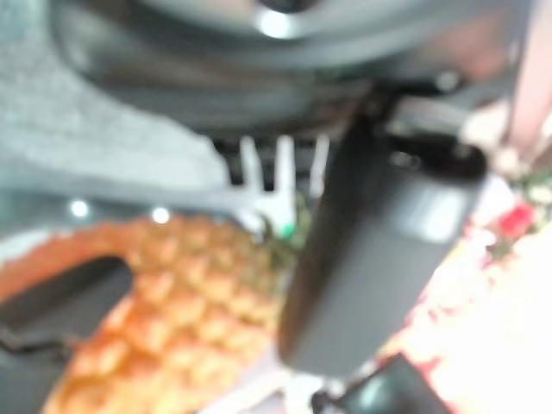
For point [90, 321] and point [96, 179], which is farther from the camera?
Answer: point [96, 179]
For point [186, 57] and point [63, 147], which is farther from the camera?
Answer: point [63, 147]
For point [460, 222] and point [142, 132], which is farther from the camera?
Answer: point [142, 132]
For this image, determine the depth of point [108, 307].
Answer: approx. 3.3 inches
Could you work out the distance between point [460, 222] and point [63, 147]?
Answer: approx. 23.6 inches
